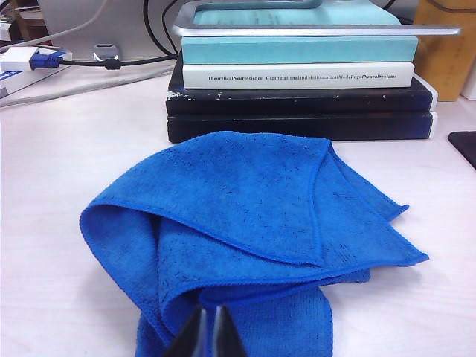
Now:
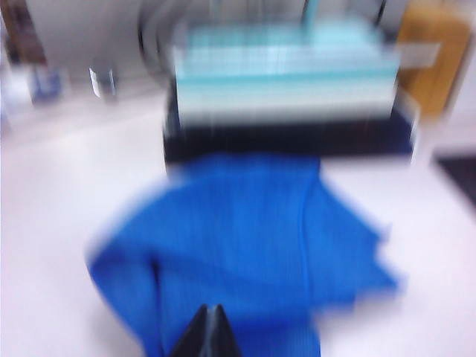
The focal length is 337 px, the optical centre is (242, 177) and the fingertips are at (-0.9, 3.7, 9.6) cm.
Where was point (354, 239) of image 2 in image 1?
[369, 213]
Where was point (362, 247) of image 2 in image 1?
[378, 221]
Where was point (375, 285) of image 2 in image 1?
[394, 259]
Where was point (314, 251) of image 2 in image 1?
[325, 223]
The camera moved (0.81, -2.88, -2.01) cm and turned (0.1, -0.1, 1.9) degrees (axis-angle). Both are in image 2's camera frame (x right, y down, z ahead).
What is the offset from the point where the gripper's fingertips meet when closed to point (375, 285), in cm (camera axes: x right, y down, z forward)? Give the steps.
Match in image 1: (394, 259)
Lens distortion: small
Corrected for the turn = (394, 259) rotated by (-0.1, 0.1, -1.9) degrees = (397, 255)
Disparity in y = 255 − 285 = -30 px
Pixels from centre = 255 − 177 = 78 px
Depth = (focal length × move down − pixels from centre × move ahead) / disparity = (337 × (-2.88) − 78 × (-2.01)) / (-30) = (-970.56 − (-156.78)) / (-30) = -813.78 / (-30) = 27.1 cm
Right of the camera = (x − centre x) × depth / focal length = (375 − 242) × 27.1 / 337 = 10.7 cm
Down from the camera = (y − centre y) × depth / focal length = (285 − 177) × 27.1 / 337 = 8.7 cm
Offset = (right, down, depth) − fingertips = (10.7, 8.7, 27.1) − (-0.9, 3.7, 9.6) = (11.6, 5.0, 17.5) cm
Is that point where the fingertips would close? no
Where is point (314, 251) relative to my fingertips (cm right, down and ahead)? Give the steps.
Match in image 1: (325, 223)
Lens distortion: small
Corrected for the turn = (325, 223) rotated by (-0.1, 0.1, -1.9) degrees = (327, 221)
Disparity in y = 221 − 251 = -30 px
Pixels from centre = 221 − 177 = 44 px
Depth = (focal length × move down − pixels from centre × move ahead) / disparity = (337 × (-2.88) − 44 × (-2.01)) / (-30) = (-970.56 − (-88.44)) / (-30) = -882.12 / (-30) = 29.4 cm
Right of the camera = (x − centre x) × depth / focal length = (314 − 242) × 29.4 / 337 = 6.3 cm
Down from the camera = (y − centre y) × depth / focal length = (251 − 177) × 29.4 / 337 = 6.5 cm
Offset = (right, down, depth) − fingertips = (6.3, 6.5, 29.4) − (-0.9, 3.7, 9.6) = (7.2, 2.8, 19.8) cm
Is that point where the fingertips would close? no
